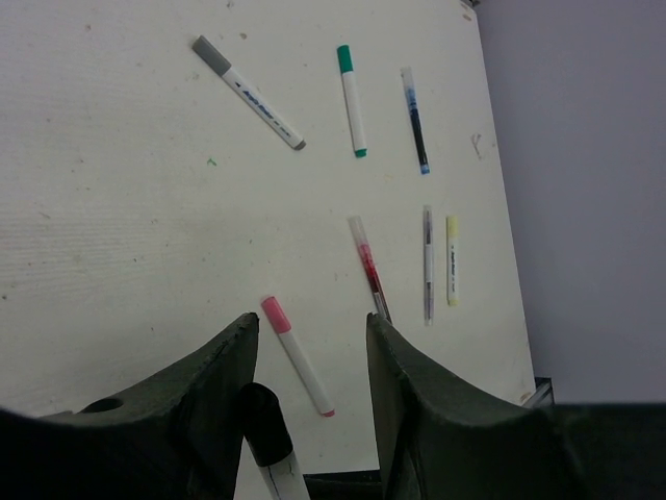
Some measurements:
From the lens, point (139,376) is about 0.261 m away.
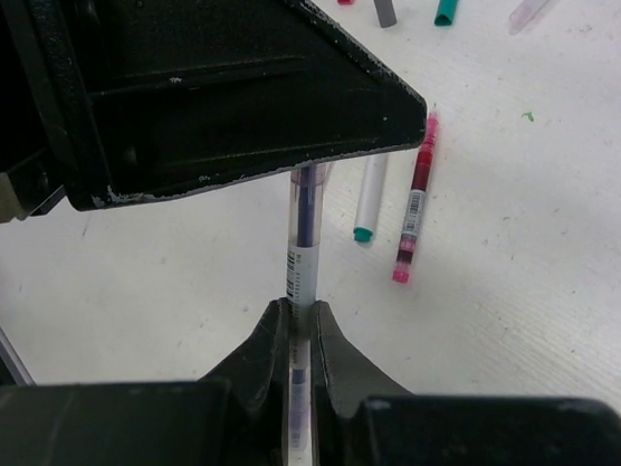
From the lens, point (433,50) is about 0.316 m away.
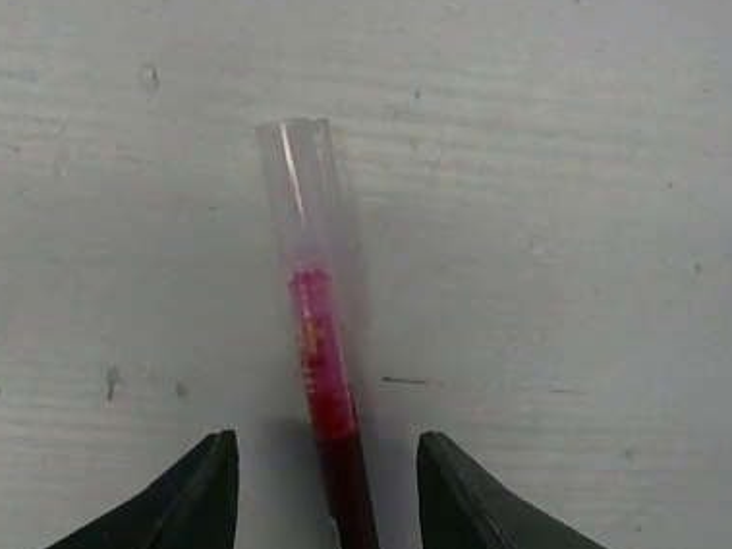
From the lens, point (555,368) is about 0.166 m away.
